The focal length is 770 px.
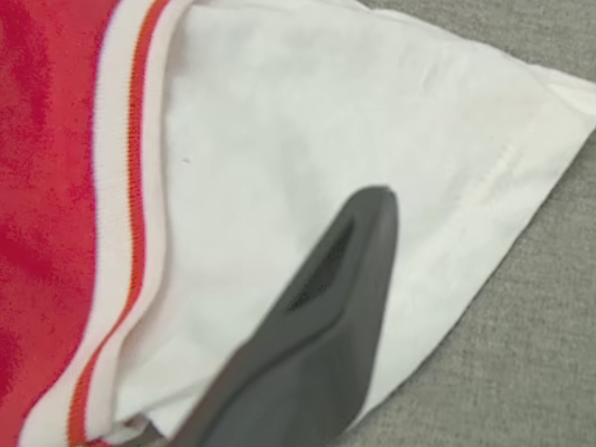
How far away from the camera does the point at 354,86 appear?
210 millimetres

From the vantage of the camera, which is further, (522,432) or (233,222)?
(233,222)

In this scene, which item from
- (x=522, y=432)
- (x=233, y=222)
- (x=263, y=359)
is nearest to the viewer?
(x=263, y=359)

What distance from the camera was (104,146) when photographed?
0.679 feet

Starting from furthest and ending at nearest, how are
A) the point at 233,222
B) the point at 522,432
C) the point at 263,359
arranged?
the point at 233,222, the point at 522,432, the point at 263,359

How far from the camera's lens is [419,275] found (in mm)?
192

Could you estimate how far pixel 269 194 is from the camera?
203 millimetres

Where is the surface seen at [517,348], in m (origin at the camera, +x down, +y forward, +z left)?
(0.031, 0.183, -0.053)

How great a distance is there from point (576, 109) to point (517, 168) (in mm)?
25

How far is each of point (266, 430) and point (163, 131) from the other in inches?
5.66

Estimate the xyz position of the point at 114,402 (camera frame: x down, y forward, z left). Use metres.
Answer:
(0.039, 0.187, 0.038)

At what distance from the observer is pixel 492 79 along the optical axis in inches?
8.01

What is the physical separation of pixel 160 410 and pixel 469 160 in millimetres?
93

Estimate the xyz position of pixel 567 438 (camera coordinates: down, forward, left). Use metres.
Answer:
(0.052, 0.174, -0.062)

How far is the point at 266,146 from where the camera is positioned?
20.8 cm

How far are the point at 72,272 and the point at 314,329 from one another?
0.12 metres

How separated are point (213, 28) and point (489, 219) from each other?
92 millimetres

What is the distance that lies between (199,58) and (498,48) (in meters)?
0.08

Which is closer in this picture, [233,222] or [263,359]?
[263,359]

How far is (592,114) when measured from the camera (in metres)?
0.20

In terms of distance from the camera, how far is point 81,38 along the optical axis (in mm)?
216

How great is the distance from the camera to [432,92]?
20.6 cm

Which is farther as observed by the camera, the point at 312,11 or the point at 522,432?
the point at 312,11
